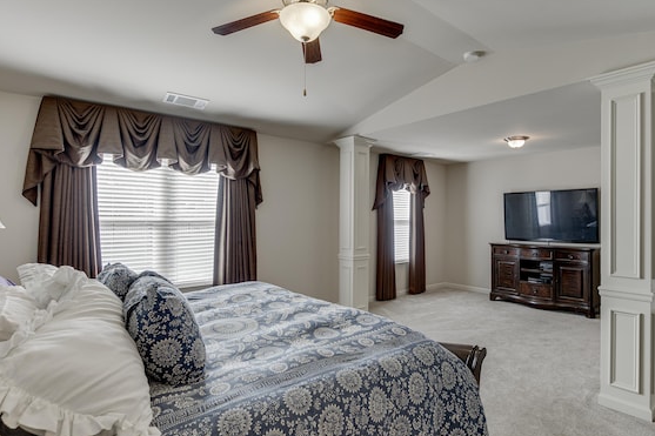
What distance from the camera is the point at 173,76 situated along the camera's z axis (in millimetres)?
3084

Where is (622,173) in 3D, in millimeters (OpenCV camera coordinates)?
(2001, -303, 2448)

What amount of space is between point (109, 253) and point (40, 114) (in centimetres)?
132

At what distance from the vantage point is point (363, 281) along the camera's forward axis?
4760 mm

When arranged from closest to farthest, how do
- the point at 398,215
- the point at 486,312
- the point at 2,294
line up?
the point at 2,294 → the point at 486,312 → the point at 398,215

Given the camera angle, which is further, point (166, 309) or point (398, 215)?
point (398, 215)

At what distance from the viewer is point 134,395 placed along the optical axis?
3.52ft

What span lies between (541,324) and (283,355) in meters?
4.01

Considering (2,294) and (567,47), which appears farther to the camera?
(567,47)

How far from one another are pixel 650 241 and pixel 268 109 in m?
3.36

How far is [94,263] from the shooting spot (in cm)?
333

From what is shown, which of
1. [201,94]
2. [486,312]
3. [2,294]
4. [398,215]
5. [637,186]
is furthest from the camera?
[398,215]

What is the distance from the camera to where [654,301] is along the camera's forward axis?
2354 millimetres

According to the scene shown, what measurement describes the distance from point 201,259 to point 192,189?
78 cm

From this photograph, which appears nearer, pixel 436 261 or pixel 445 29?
pixel 445 29

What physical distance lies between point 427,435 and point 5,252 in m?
3.48

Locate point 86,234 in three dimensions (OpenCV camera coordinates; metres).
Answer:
(-2.12, 0.14, 3.30)

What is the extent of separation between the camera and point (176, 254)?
4.00m

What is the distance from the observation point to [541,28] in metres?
2.58

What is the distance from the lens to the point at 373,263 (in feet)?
18.8

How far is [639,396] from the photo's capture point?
2366 mm

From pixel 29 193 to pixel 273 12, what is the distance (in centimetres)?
264

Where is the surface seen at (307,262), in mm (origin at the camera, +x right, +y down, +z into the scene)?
(-262, 595, 4940)
